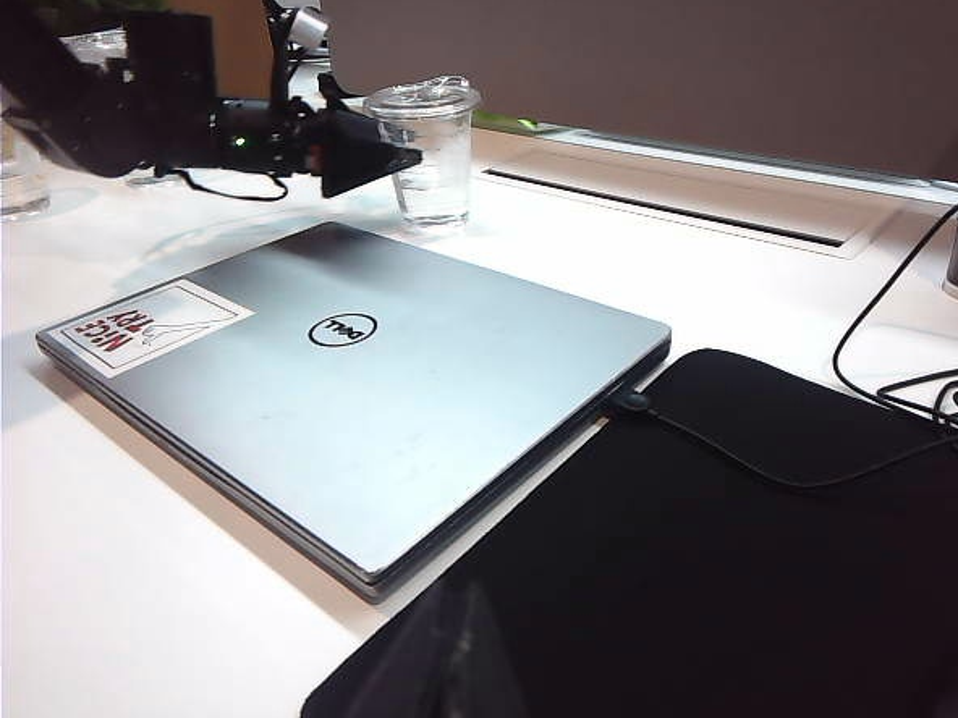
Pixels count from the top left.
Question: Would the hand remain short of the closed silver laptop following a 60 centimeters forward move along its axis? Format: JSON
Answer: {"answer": false}

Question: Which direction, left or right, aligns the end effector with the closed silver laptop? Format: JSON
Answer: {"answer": "left"}

